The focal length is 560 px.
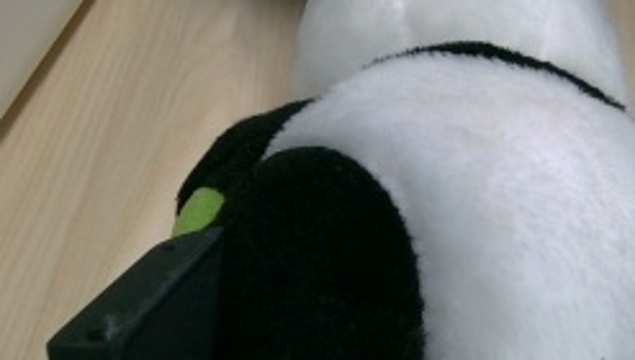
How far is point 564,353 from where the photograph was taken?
73 millimetres

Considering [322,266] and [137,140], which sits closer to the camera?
[322,266]

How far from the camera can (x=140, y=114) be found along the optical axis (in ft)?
0.99

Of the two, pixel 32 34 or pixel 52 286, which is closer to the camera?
pixel 52 286

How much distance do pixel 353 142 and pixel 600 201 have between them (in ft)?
0.14

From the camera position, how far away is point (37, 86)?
1.050 feet

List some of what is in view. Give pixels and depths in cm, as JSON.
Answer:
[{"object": "plush panda", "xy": [497, 299], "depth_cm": 7.6}]

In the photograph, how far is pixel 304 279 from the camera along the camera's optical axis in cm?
8.8

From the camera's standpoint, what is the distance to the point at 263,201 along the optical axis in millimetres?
98

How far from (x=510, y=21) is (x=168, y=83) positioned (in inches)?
8.05

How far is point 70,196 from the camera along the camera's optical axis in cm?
28.3

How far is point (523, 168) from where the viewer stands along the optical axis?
0.08 meters

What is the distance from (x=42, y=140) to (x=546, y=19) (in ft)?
0.83

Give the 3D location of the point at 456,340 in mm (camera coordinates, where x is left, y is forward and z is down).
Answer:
(-20, 77, 23)

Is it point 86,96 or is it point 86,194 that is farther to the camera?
point 86,96

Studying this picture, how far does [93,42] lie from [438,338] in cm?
30.3

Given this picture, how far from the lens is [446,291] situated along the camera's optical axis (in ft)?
0.26

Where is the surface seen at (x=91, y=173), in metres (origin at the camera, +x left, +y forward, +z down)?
(0.107, 0.288, -0.002)
